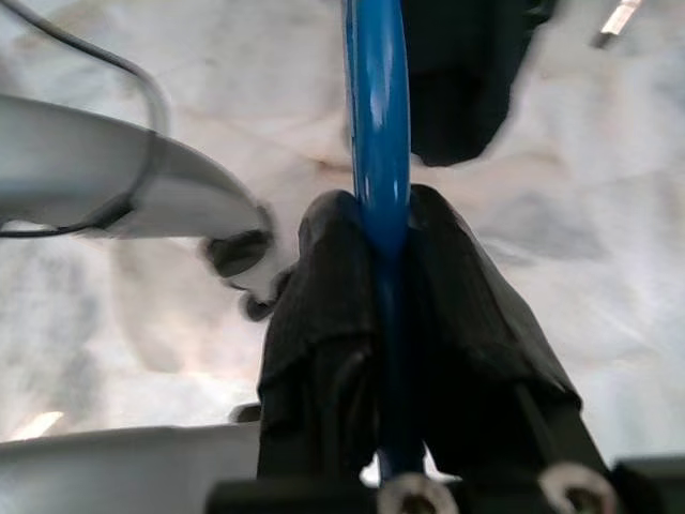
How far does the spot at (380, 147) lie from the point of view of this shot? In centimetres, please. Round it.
7 centimetres
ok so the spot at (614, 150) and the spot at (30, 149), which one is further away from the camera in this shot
the spot at (614, 150)
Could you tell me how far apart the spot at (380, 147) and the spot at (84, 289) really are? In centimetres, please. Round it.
105 centimetres
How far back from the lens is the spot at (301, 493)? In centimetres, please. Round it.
6 centimetres
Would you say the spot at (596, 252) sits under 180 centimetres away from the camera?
yes
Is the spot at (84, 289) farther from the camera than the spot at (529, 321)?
yes
